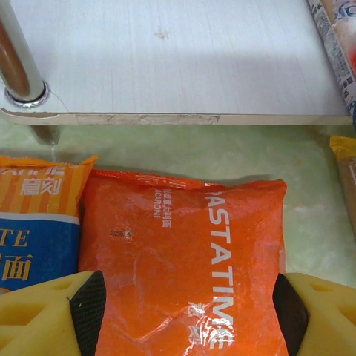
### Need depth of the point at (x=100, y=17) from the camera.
0.268 m or so.

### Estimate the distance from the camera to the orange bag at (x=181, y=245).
Close to 0.208 m.

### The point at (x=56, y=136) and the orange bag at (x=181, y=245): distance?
It comes to 0.160 m.

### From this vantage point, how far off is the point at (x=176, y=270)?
The camera is 0.199 m from the point at (x=176, y=270).

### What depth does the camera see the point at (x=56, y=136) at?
Looks like 0.275 m.

